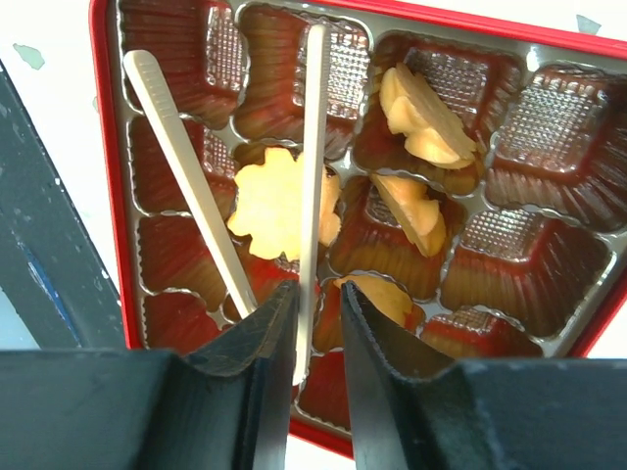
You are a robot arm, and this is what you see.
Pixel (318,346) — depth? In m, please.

0.170 m.

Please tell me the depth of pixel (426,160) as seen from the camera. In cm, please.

13.1 cm.

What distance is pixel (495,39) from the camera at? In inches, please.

3.8 in.

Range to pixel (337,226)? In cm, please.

14.5 cm.

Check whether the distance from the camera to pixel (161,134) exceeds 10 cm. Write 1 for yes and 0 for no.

1

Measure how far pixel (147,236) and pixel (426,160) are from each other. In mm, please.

125 mm.

